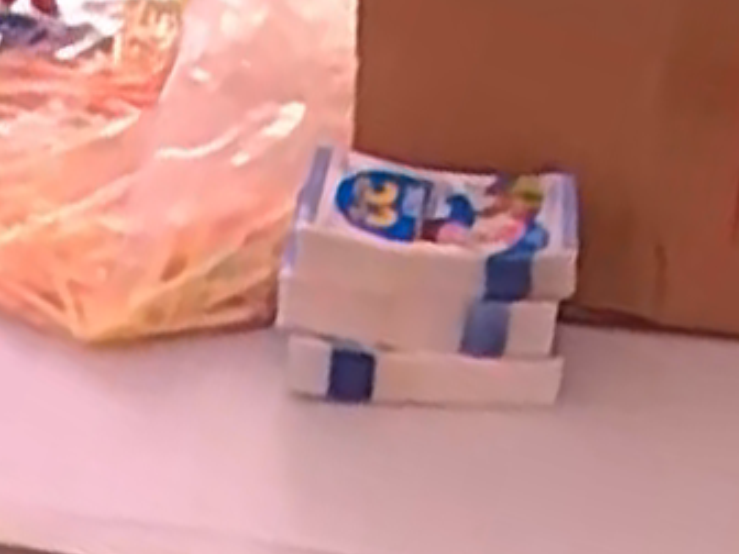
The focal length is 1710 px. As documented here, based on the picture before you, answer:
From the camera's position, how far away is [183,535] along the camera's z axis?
0.594 metres

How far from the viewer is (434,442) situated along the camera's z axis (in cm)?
65.0

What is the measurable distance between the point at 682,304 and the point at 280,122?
196 millimetres

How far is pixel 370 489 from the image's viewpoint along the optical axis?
63.9cm

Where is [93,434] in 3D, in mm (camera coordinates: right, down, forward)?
(-105, 60, 651)

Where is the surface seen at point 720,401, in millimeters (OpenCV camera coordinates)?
(136, 48, 661)

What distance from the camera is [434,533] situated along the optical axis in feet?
2.035

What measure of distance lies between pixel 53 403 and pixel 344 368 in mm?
116

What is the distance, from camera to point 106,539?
59.9cm

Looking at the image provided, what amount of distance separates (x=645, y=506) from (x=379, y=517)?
0.101 metres

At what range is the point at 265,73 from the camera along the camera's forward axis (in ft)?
2.272

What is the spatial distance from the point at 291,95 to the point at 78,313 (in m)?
0.122

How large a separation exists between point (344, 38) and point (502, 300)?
5.25 inches

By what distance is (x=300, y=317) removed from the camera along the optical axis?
635 mm

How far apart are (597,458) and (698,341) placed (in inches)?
3.16

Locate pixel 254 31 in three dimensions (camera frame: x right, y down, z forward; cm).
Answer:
(-4.6, -9.8, 68.9)

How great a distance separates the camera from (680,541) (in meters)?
0.637

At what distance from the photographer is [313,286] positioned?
627 mm
